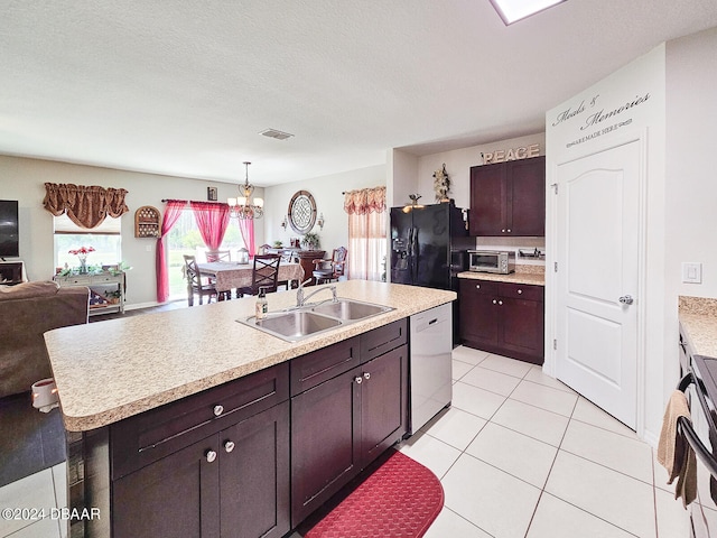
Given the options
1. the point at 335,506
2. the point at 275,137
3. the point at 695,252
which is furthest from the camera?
the point at 275,137

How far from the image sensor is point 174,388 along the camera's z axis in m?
0.99

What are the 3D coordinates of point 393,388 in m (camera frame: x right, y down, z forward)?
(0.22, 0.74, 1.99)

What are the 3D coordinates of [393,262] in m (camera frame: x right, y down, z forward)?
(0.50, -0.09, 4.52)

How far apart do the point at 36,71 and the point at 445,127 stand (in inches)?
143

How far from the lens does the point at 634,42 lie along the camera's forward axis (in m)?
2.06

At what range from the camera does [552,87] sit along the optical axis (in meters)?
2.72

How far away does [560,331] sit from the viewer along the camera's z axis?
3039 mm

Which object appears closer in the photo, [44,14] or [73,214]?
[44,14]

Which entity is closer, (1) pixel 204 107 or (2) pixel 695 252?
(2) pixel 695 252

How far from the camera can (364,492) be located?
1.73 metres

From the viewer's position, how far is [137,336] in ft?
4.92

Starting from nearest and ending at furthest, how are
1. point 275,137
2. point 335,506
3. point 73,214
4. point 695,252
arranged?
point 335,506, point 695,252, point 275,137, point 73,214

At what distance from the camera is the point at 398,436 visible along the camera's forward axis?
207cm

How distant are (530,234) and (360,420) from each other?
2.94 metres

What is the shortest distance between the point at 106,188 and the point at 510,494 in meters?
7.13

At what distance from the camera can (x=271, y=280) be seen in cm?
496

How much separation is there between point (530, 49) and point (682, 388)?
2178 millimetres

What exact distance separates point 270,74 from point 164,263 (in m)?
5.29

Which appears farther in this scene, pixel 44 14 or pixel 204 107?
pixel 204 107

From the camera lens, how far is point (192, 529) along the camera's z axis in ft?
3.53

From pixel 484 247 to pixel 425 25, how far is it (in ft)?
9.81

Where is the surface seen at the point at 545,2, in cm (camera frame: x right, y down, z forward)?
(98, -140, 169)
